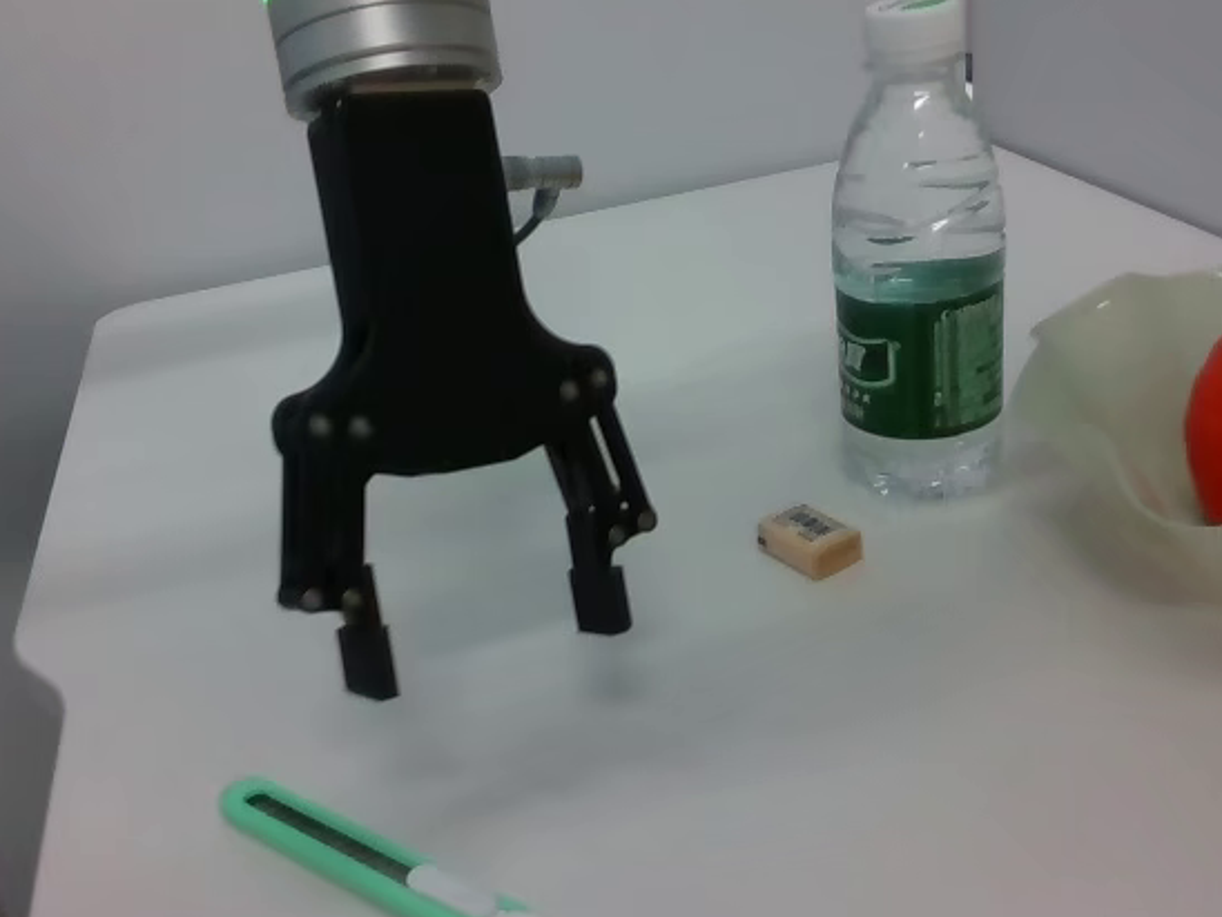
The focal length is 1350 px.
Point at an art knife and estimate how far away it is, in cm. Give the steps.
Pixel: (386, 855)
Edge pixels: (378, 907), (407, 849)
Apparent size = √((407 − 378)² + (907 − 849)²) = 65 px
Real size ≈ 1.7 cm
Distance = focal length × real size ÷ apparent size = 1350 × 1.7 ÷ 65 = 35.3 cm
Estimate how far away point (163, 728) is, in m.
0.445
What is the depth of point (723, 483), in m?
0.545
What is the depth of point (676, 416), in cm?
60.8
